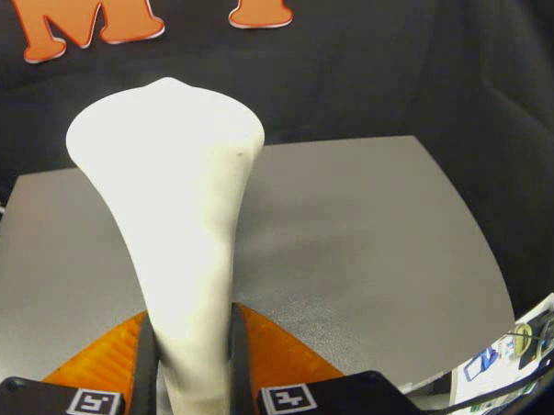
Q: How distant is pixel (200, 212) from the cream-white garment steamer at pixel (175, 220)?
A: Around 0.4 in
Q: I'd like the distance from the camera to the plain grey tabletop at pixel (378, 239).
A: Around 12.6 in
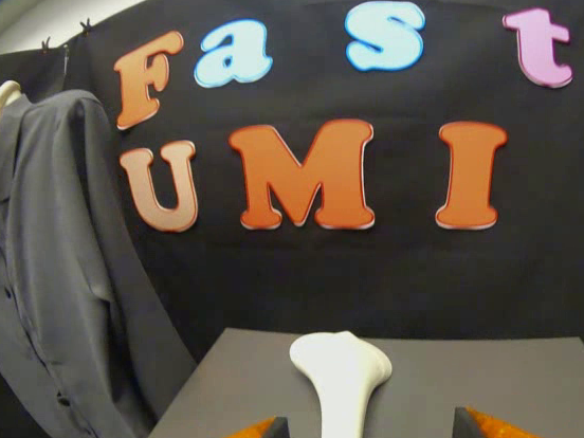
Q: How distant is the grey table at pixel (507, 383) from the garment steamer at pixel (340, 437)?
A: Around 9.5 in
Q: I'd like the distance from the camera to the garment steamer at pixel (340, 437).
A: Around 10.2 in
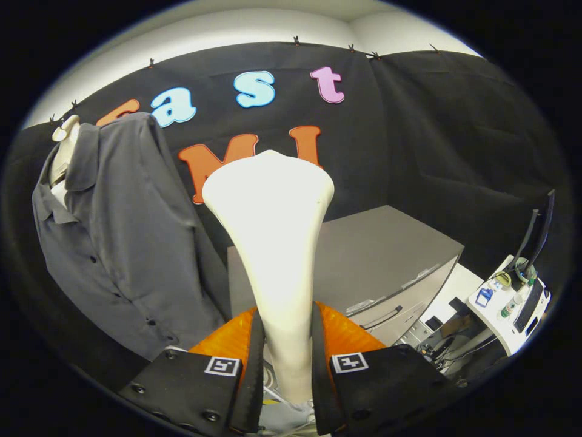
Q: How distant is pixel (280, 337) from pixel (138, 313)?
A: Around 16.2 in
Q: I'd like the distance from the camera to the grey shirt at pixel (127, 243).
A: Around 10.3 in
